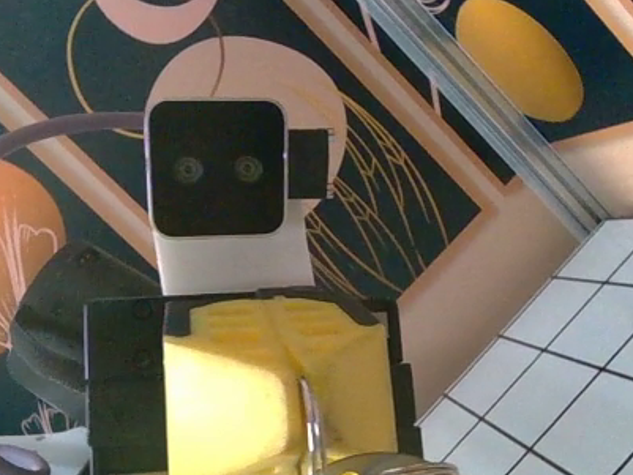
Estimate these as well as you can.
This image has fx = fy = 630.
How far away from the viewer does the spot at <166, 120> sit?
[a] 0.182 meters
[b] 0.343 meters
a
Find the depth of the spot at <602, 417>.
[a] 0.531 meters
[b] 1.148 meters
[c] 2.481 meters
a
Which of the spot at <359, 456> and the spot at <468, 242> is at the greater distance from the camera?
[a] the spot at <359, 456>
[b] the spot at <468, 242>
b
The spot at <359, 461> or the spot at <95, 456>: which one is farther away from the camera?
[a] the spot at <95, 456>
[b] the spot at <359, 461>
a
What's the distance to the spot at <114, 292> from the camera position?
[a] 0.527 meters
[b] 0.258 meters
b
